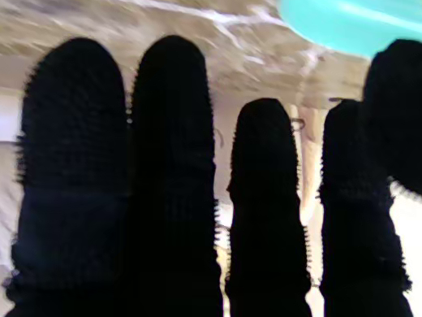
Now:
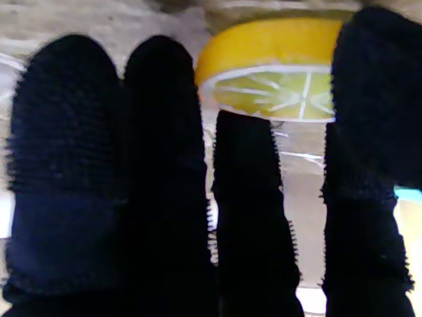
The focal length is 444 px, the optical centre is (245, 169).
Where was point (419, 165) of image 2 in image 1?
on the gripper
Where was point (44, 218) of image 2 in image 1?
on the gripper
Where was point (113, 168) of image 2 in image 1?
on the gripper
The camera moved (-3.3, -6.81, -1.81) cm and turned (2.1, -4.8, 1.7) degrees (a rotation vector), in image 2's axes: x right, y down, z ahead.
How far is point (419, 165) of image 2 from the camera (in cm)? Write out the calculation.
Match in image 1: it moves with the camera, so can't triangulate
Depth ≈ 6.8 cm
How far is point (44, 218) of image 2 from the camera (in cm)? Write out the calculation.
Match in image 1: it moves with the camera, so can't triangulate
Depth ≈ 7.4 cm
